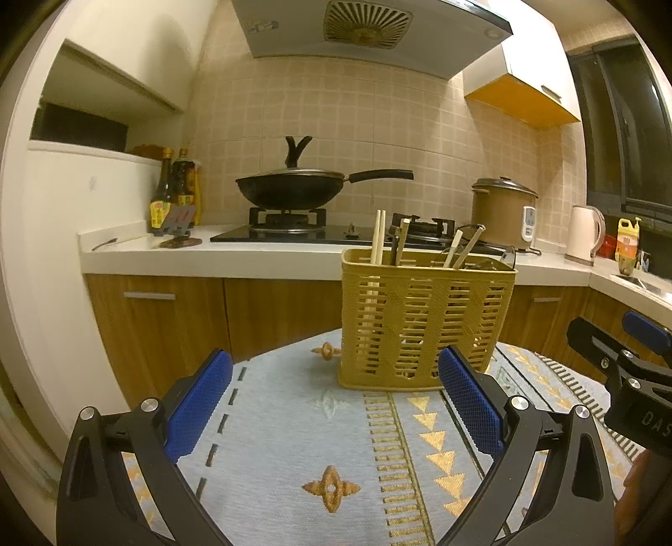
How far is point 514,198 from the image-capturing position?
68.7 centimetres

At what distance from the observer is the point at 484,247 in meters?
0.640

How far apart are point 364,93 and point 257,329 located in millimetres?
977

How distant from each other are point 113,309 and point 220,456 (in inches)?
19.39

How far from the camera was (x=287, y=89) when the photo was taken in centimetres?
82.6

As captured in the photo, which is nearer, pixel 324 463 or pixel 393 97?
pixel 324 463

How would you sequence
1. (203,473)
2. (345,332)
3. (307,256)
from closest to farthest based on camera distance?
(203,473)
(345,332)
(307,256)

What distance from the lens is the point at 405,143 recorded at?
936 millimetres

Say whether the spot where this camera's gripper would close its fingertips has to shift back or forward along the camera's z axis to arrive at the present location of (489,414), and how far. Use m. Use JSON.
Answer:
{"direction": "back", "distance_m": 0.067}

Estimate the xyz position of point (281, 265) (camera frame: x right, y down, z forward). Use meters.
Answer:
(-0.092, -0.023, 0.430)

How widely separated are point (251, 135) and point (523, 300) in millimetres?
1072

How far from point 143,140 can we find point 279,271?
101.5 centimetres

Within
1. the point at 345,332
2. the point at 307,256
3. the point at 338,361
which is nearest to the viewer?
the point at 345,332

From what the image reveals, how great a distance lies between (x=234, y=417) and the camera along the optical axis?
0.706 ft

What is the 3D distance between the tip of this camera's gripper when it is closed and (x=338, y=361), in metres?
0.204

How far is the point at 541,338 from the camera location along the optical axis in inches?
23.03

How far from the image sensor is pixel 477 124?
3.031 feet

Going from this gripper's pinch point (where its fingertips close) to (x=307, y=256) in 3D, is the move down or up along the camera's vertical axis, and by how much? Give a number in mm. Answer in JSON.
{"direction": "up", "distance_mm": 72}

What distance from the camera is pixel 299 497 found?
0.141 metres

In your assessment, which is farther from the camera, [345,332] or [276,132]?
[276,132]

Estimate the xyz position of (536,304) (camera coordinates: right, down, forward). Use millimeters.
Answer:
(541, 69, 541)

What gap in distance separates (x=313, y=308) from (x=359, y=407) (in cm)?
25.0

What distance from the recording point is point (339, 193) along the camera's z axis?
3.196 feet

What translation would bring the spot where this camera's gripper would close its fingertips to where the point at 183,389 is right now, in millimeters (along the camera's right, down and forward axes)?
(-53, 4, -58)

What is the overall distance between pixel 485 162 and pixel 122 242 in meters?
1.420

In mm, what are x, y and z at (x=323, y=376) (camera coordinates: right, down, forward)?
(-14, 115, 290)

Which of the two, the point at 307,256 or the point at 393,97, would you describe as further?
the point at 393,97
